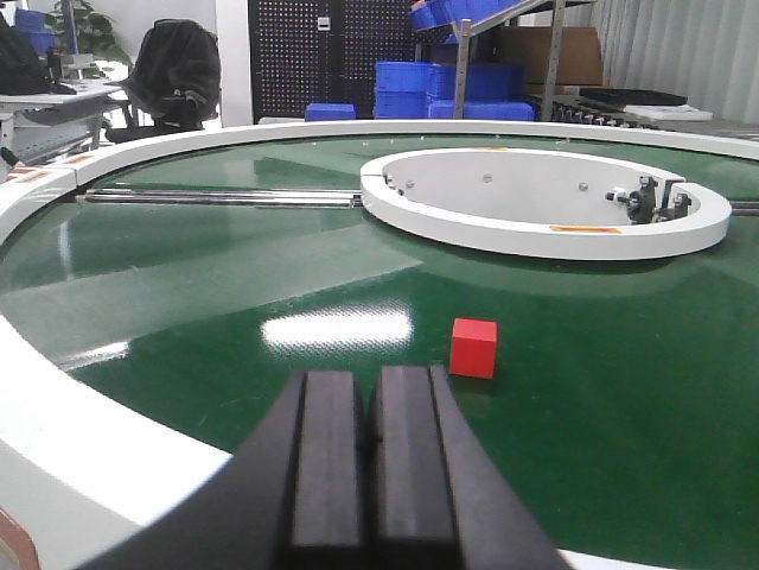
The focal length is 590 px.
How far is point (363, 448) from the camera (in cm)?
9.3
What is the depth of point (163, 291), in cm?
62.6
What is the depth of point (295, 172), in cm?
122.2
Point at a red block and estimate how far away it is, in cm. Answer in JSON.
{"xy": [473, 348], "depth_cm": 46.8}
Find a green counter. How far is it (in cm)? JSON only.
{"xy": [617, 392], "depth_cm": 46.1}
